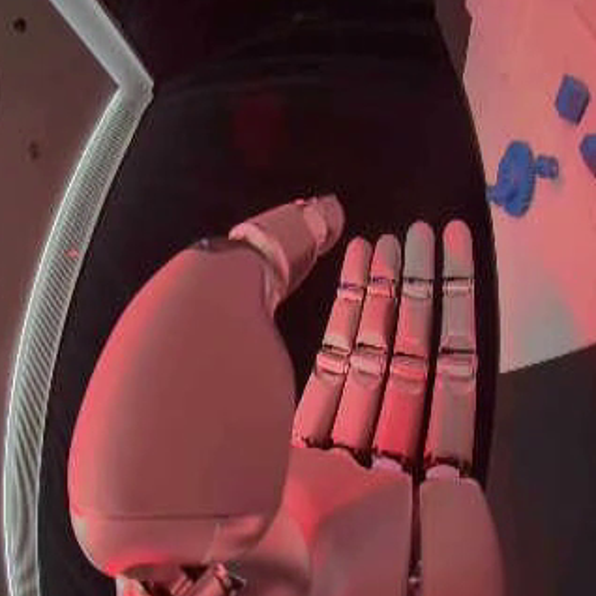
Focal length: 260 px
> How far off is the spot at pixel (90, 100) from the spot at pixel (122, 126)?
A) 90.9 centimeters B) 25.7 centimeters C) 171.0 centimeters D) 48.3 centimeters
B) 25.7 centimeters
> What is the depth value of the spot at pixel (467, 64)?
A) 13.1 centimeters B) 27.6 centimeters
B) 27.6 centimeters
> For this image, is the camera closer to the spot at pixel (72, 104) or not, when compared with the spot at pixel (132, 64)?
A) Yes B) No
A) Yes
> Where along the depth axis is the spot at pixel (89, 100), counting from the camera?
A) 65.6 centimeters B) 101.1 centimeters C) 156.0 centimeters D) 42.5 centimeters
B) 101.1 centimeters
> How far does the spot at pixel (53, 353) lie from the point of view of this shot?
A) 383.4 centimeters B) 45.1 centimeters C) 187.9 centimeters D) 92.1 centimeters
D) 92.1 centimeters
